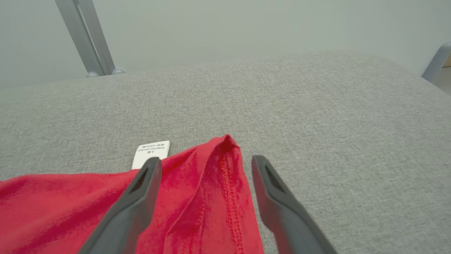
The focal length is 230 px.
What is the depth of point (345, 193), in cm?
15.5
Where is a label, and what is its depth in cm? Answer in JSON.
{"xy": [154, 149], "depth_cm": 18.7}
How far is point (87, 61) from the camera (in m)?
0.572
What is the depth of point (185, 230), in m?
0.133
